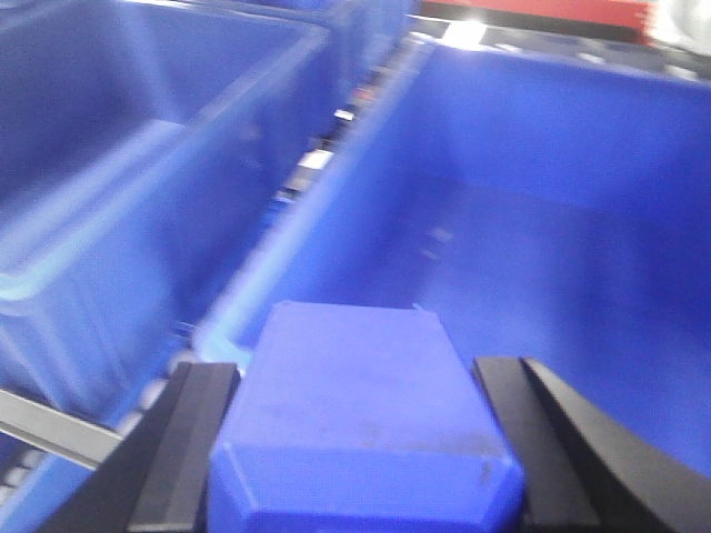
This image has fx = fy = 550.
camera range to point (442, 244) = 60.1 cm.
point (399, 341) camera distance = 10.5 cm.
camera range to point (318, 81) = 70.7 cm.
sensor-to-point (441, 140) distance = 67.3 cm.
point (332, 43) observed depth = 73.1 cm.
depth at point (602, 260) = 58.4 cm.
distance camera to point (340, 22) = 73.9 cm.
